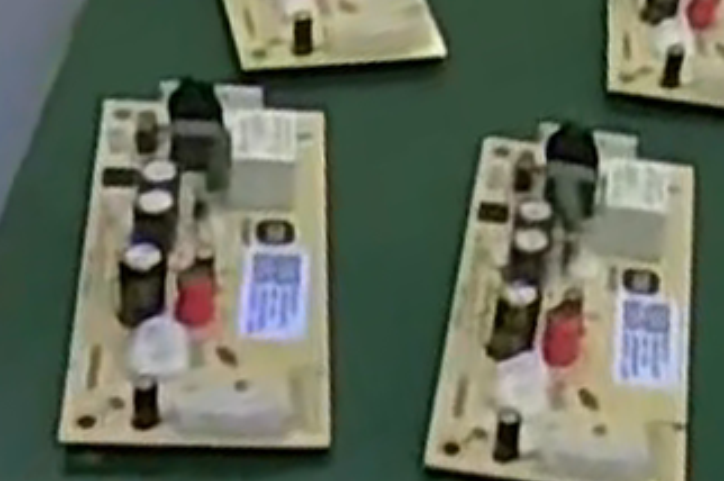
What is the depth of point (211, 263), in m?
0.396
